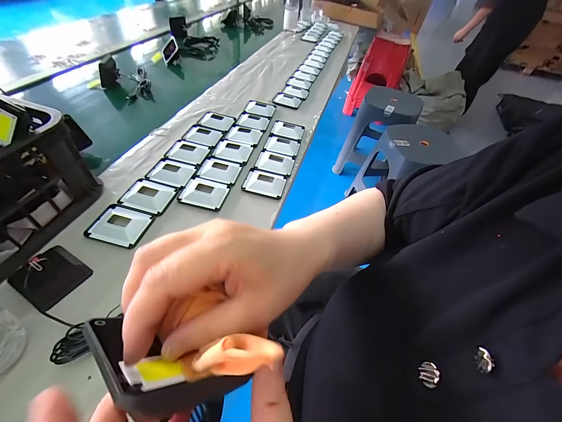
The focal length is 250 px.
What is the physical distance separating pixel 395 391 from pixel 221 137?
0.55 m

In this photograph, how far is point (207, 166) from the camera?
49.3 centimetres

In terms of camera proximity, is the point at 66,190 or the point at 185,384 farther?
the point at 66,190

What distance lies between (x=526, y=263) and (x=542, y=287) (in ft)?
0.06

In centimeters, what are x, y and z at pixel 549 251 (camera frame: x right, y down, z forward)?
(15.8, 2.4, 14.6)

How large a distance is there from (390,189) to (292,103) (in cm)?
50.4

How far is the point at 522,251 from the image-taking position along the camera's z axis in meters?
0.16

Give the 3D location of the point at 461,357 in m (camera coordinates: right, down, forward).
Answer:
(0.113, 0.092, 0.155)

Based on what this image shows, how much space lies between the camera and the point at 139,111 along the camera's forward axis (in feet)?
2.27

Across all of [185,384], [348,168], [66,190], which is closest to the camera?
[185,384]

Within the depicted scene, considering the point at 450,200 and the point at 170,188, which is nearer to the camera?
the point at 450,200

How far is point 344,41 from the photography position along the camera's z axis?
5.085 feet

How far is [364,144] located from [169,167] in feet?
5.90

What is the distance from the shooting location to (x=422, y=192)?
25.2 centimetres

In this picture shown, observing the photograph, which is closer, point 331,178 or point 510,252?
point 510,252

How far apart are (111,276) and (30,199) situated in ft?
0.47

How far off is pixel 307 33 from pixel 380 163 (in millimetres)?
851

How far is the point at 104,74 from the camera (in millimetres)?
666

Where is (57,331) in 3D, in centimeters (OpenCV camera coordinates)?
(-26.2, 14.1, 29.0)

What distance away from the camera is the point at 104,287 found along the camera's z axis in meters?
0.34

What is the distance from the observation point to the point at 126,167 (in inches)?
18.95

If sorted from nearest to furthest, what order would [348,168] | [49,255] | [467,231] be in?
[467,231] < [49,255] < [348,168]

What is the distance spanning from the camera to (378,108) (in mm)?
1644
